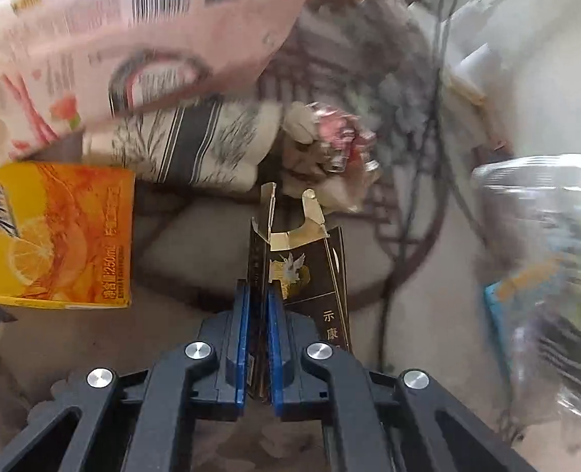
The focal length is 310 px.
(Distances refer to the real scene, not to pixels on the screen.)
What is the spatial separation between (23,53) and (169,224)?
0.359 ft

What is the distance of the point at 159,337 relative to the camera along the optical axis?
0.448 ft

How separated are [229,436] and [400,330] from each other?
14.1cm

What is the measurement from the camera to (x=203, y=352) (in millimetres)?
77

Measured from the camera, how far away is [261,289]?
0.115 m

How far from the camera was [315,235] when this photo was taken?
0.411 ft

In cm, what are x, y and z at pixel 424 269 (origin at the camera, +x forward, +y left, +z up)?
(24.6, -11.3, -2.9)

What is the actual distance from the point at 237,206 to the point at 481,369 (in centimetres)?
30.2

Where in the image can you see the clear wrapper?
[564, 238]

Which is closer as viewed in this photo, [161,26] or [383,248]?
[161,26]

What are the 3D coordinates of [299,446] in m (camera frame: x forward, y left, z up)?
(0.156, -0.009, -0.126)

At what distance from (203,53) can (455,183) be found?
303 mm

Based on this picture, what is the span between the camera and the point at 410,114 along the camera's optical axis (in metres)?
0.302

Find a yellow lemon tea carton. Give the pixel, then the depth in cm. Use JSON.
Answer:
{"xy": [8, 232], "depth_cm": 8.1}

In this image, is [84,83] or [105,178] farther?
[105,178]

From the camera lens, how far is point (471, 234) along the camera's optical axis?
1.001ft

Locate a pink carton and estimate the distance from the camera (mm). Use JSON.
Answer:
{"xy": [116, 49], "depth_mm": 84}

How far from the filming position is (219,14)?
100mm

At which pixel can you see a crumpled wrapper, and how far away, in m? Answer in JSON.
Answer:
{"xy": [329, 145], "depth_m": 0.147}

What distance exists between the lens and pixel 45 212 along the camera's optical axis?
9.1 cm

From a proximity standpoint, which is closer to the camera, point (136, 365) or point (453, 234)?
point (136, 365)
